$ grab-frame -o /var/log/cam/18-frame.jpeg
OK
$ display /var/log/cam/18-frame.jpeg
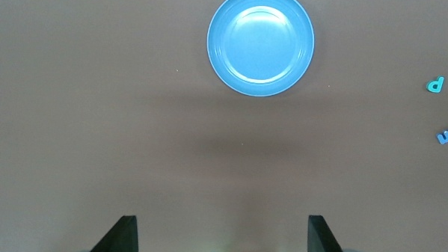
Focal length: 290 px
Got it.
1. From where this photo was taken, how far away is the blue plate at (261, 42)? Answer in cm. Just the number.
55.1
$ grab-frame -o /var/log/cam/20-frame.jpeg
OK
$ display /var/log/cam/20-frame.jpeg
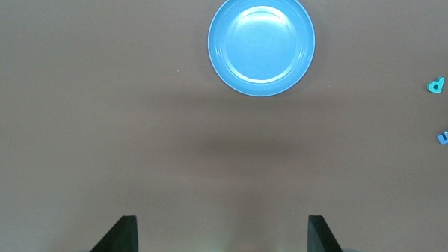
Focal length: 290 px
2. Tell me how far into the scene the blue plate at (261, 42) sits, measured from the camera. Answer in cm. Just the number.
55.2
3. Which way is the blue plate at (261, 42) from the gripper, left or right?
right
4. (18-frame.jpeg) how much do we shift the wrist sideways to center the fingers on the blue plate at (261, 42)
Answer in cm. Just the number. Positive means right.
4.7
